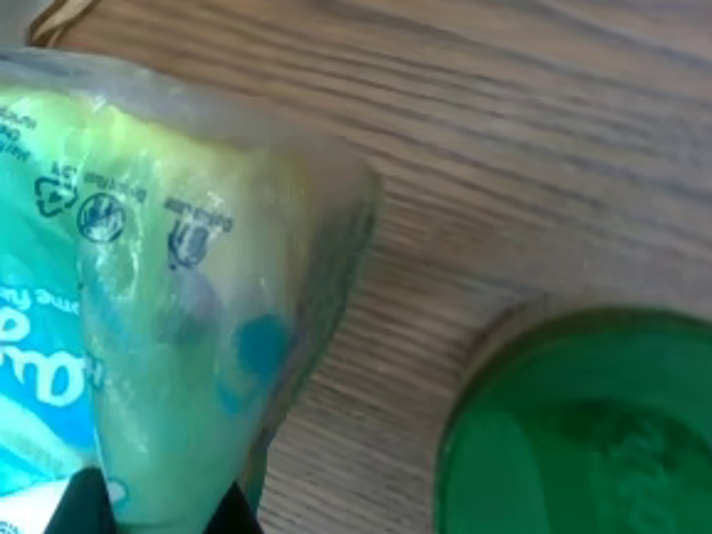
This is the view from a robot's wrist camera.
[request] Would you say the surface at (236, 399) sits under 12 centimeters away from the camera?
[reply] yes
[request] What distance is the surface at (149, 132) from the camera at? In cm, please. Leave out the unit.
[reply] 7.7
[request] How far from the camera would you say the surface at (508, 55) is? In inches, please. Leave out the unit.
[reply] 8.7
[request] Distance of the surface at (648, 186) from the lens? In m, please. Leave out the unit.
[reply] 0.216
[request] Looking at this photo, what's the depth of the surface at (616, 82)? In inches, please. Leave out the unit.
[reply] 8.5
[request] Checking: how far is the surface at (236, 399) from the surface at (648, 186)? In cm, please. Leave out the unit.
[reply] 16.2
